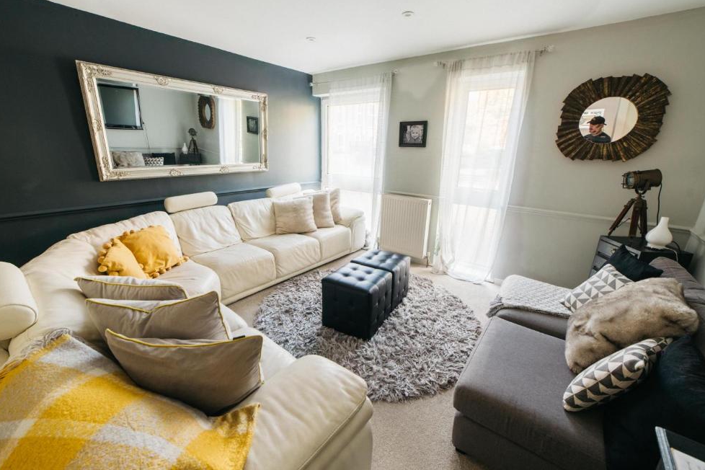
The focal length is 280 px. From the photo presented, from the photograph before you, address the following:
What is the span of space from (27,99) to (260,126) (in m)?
2.06

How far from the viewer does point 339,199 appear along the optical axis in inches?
152

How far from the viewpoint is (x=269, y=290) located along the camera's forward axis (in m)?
2.91

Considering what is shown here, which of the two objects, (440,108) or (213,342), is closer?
(213,342)

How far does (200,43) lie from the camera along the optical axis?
2.99 meters

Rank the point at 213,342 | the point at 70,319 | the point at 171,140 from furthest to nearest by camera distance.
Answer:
the point at 171,140 > the point at 70,319 > the point at 213,342

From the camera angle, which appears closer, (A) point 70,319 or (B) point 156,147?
(A) point 70,319

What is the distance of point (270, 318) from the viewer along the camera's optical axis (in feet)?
7.98

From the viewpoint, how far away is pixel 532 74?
2.65m

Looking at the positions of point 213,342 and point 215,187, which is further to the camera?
point 215,187

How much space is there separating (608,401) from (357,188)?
349 cm

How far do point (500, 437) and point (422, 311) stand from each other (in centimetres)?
134

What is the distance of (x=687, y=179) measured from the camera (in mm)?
2272

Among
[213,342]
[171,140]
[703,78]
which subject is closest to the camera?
[213,342]

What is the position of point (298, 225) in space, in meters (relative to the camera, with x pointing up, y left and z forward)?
(0.11, 0.66, 3.44)

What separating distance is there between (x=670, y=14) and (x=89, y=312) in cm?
406

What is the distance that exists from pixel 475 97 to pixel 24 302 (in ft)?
11.8

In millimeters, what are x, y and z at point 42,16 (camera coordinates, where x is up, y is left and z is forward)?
(1676, 2375, 2108)

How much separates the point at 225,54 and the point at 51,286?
3019 mm

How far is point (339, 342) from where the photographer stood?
2.16 metres

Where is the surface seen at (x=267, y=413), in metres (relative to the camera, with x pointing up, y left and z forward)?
(-0.59, 0.28, 0.93)

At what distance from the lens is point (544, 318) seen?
5.84ft

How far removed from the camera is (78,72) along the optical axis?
7.50 feet
